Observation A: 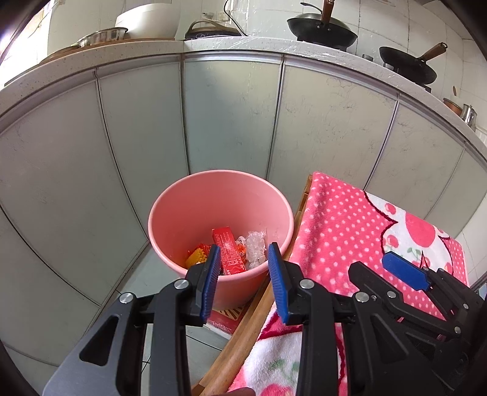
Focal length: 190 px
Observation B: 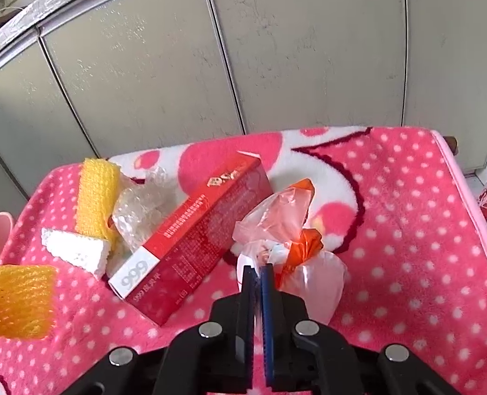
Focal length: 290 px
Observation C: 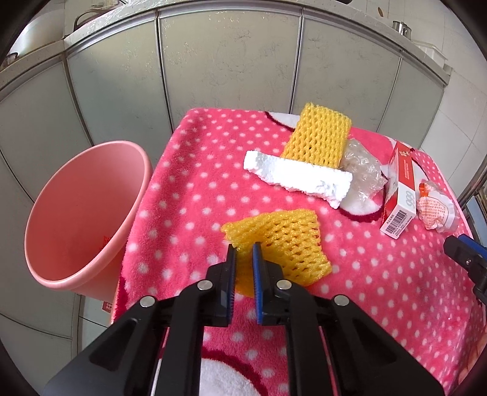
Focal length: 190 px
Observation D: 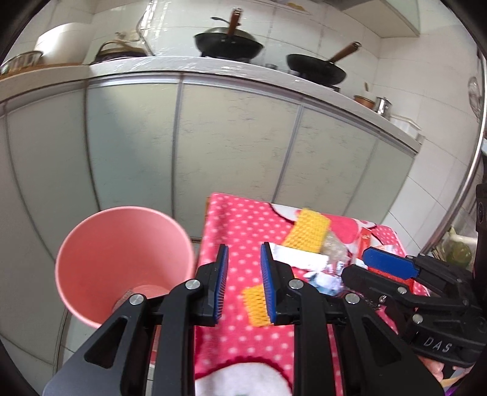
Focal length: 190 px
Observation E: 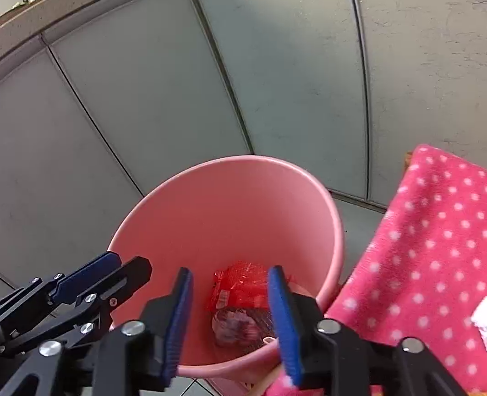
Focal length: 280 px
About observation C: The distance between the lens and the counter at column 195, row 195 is 164 mm.
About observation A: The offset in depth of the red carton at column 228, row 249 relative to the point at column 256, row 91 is -186 mm.
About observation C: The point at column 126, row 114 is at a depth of 502 mm.
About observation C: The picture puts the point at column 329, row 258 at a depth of 132 mm.
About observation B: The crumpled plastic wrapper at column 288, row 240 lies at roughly 128 mm from the camera.
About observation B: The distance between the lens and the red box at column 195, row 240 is 184 mm.
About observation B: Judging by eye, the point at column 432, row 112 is 593 mm from the camera.
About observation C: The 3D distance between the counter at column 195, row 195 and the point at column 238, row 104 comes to 466 mm.
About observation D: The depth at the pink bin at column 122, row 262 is 308 mm.
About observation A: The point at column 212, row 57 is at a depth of 508 mm.
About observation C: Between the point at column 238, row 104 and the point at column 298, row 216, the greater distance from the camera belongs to the point at column 238, row 104.
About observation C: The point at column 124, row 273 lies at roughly 101 mm from the camera.
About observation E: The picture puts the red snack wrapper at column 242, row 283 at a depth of 355 mm.
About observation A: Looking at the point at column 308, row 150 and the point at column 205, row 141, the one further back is the point at column 205, row 141.
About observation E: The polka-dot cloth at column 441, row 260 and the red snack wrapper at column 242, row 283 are 251 mm apart.
